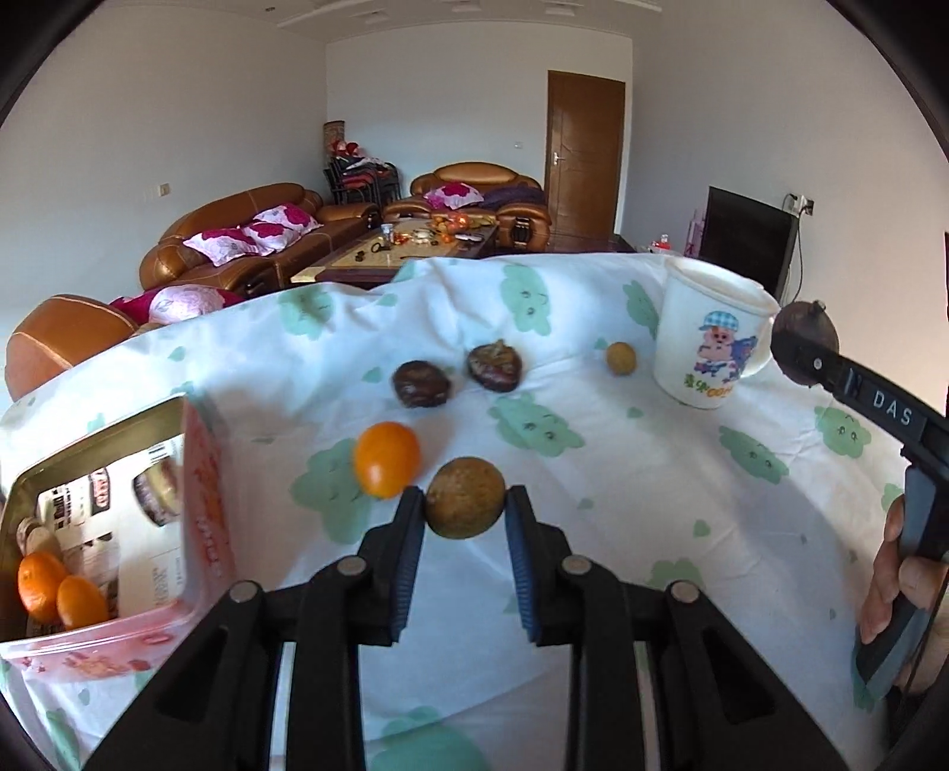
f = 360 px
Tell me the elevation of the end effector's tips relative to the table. 51 mm
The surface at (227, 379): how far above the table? 32 mm
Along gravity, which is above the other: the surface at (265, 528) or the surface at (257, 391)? The surface at (257, 391)
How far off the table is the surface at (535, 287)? 50 mm
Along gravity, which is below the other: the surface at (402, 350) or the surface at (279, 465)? The surface at (279, 465)
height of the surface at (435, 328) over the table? 34 mm
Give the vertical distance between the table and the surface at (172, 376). 43 mm
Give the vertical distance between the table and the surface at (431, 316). 41 mm
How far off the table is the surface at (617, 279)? 50 mm
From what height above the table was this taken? 162 mm
